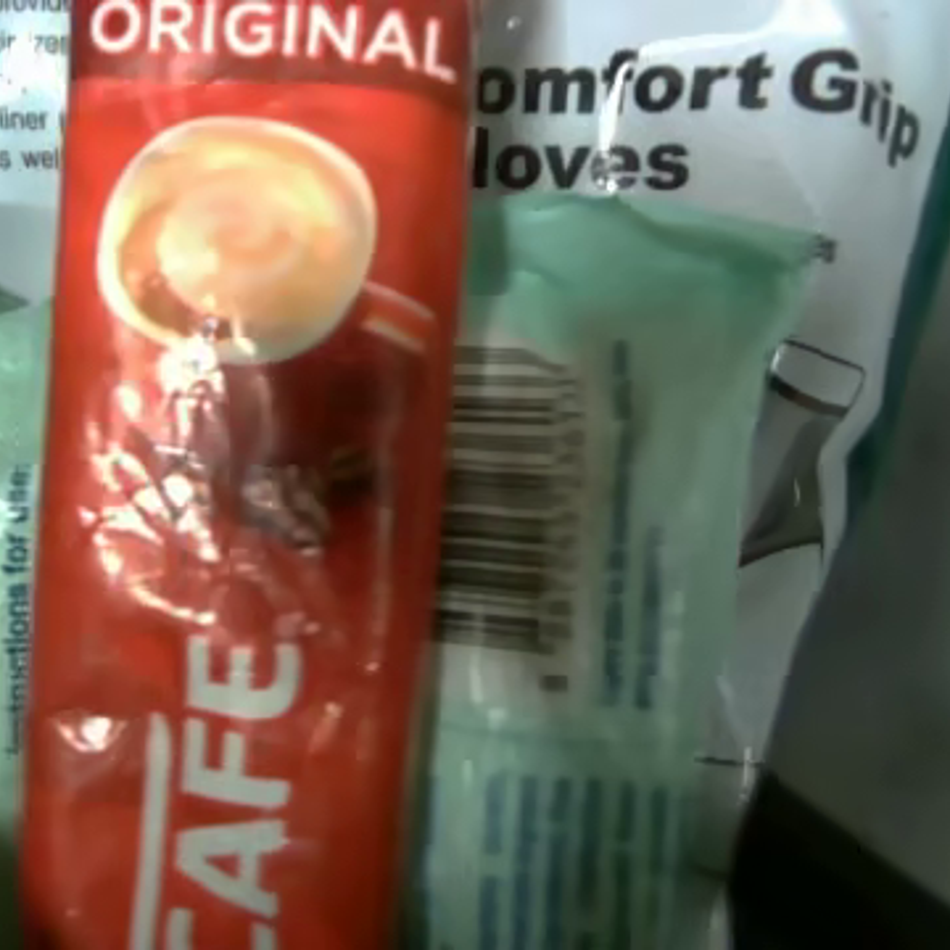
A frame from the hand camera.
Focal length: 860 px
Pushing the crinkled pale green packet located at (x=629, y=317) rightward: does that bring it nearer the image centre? no
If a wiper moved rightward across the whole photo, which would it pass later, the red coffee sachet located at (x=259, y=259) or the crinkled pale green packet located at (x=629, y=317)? the crinkled pale green packet
